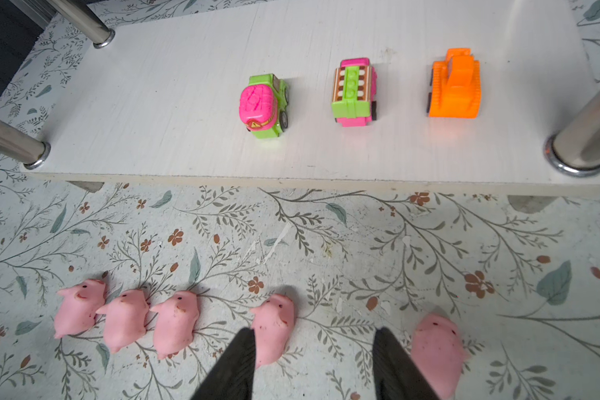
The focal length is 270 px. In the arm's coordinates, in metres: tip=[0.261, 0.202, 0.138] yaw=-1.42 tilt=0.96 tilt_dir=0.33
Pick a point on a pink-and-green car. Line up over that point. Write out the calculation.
Pink-and-green car: pixel (263, 103)
Spot straight below the gripper: (352, 338)
Offset right in the picture ≈ -0.041 m
Offset up in the picture ≈ 0.138 m
Picture right, in the arm's axes = (cos(yaw), sin(yaw)) = (cos(-1.42), sin(-1.42)) = (0.150, -0.989)
Picture up, in the arm's axes = (-sin(yaw), cos(yaw)) = (0.989, 0.150)
Move = offset right × picture right + offset up × picture up = -0.041 × (0.150, -0.989) + 0.138 × (0.989, 0.150) = (0.130, 0.061) m
New position = tip + move = (0.261, 0.202) + (0.130, 0.061) = (0.391, 0.263) m
Distance to move = √(0.130² + 0.061²) = 0.144 m
Already lined up (within 0.02 m)? 0.144 ≥ 0.02, so no
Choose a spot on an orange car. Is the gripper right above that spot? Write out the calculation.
Orange car: pixel (457, 93)
Spot straight below the gripper: (352, 338)
Offset right in the picture ≈ 0.084 m
Offset up in the picture ≈ 0.126 m
Picture right, in the arm's axes = (cos(yaw), sin(yaw)) = (cos(-1.42), sin(-1.42)) = (0.150, -0.989)
Picture up, in the arm's axes = (-sin(yaw), cos(yaw)) = (0.989, 0.150)
Move = offset right × picture right + offset up × picture up = 0.084 × (0.150, -0.989) + 0.126 × (0.989, 0.150) = (0.137, -0.064) m
New position = tip + move = (0.261, 0.202) + (0.137, -0.064) = (0.398, 0.138) m
Distance to move = √(0.137² + (-0.064)²) = 0.151 m
Lined up (within 0.02 m)? 0.151 ≥ 0.02, so no
